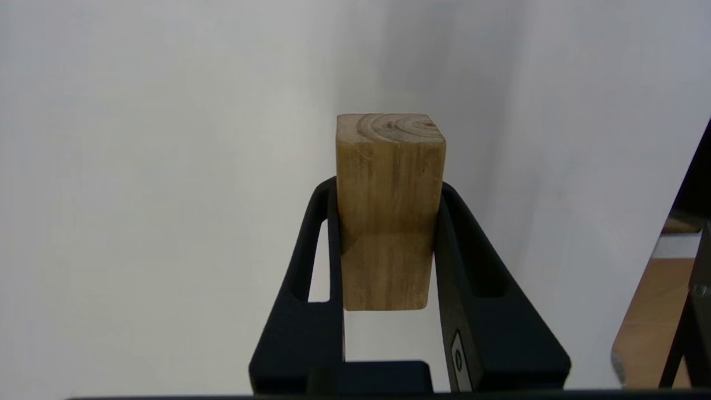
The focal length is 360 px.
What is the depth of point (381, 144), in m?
0.093
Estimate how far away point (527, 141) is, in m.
0.189
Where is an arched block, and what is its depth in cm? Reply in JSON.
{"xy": [390, 144], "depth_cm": 9.3}
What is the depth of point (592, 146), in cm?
18.9
